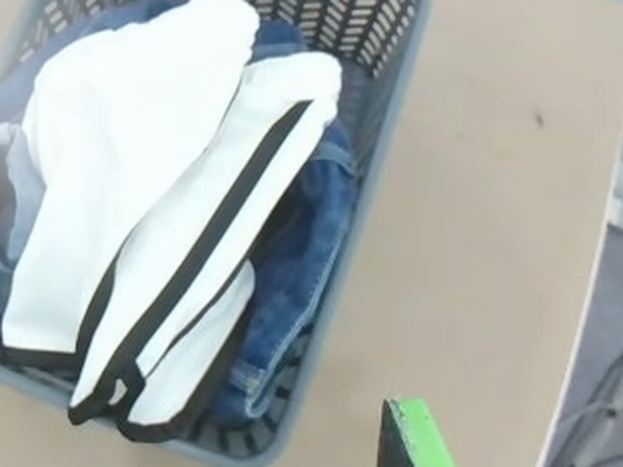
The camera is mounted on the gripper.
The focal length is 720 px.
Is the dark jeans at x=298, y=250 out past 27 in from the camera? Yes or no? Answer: no
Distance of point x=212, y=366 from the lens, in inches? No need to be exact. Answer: From where the picture was taken, point x=212, y=366 is about 14 in away.
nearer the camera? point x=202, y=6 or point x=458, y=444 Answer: Between point x=202, y=6 and point x=458, y=444, the one closer to the camera is point x=202, y=6.
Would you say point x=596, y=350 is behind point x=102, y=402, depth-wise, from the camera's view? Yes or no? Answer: yes
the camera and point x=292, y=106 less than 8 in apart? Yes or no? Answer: no
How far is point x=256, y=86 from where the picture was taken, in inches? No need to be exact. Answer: The estimated depth of point x=256, y=86 from the camera is 15 in.
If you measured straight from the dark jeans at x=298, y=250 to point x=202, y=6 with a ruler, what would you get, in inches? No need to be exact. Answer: Measured in 3D, the distance from the dark jeans at x=298, y=250 to point x=202, y=6 is 6 in.
